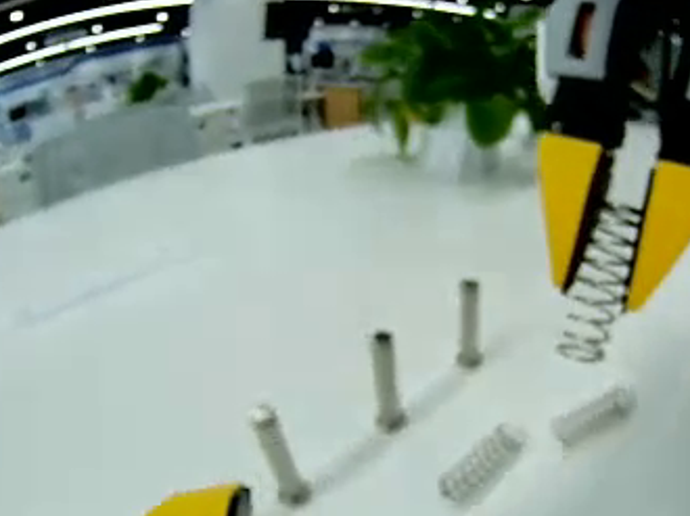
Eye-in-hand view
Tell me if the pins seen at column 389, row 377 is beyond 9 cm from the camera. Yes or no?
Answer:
yes
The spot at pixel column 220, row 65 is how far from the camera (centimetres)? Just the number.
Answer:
446.6
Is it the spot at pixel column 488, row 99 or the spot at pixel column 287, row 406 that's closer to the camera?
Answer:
spot at pixel column 287, row 406
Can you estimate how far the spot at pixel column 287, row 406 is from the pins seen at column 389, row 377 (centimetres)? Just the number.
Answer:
7.7
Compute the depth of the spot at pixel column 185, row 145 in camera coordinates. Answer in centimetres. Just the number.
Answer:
108.0
